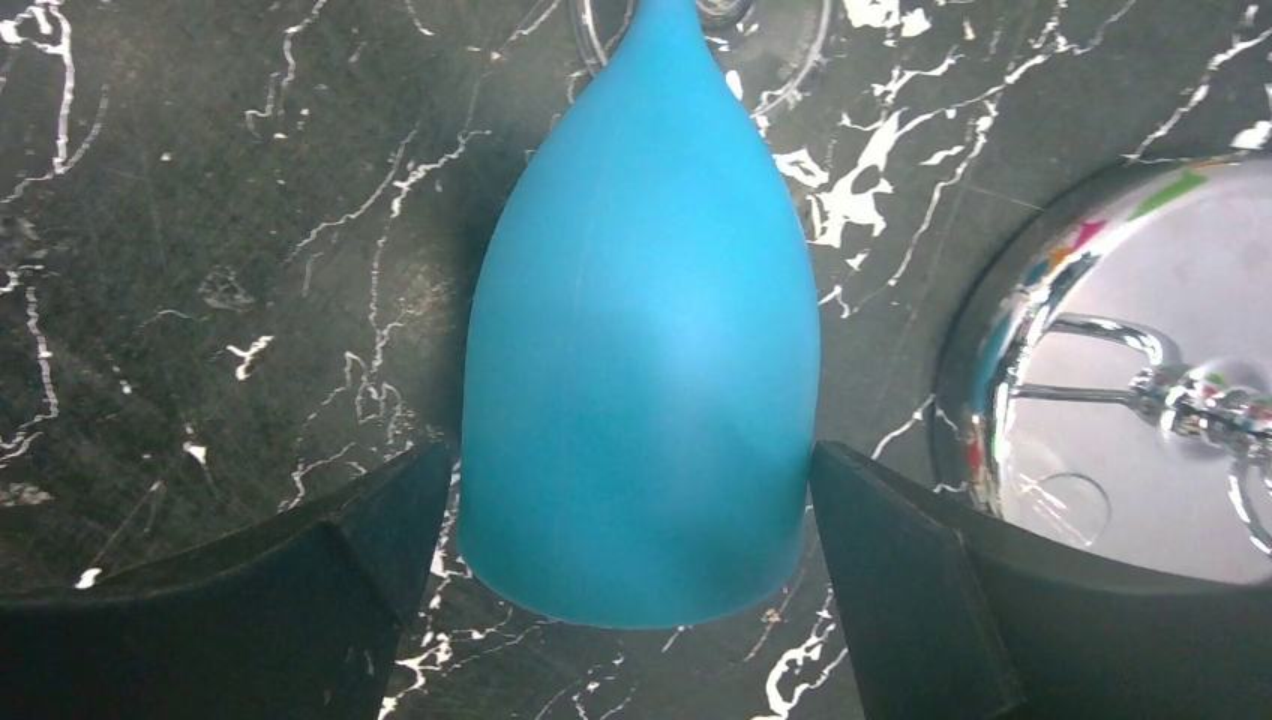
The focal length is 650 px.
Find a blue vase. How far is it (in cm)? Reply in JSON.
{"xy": [642, 368], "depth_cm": 11.4}
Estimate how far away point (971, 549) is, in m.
0.076
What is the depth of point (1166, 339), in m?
0.186
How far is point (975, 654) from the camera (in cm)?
7.4
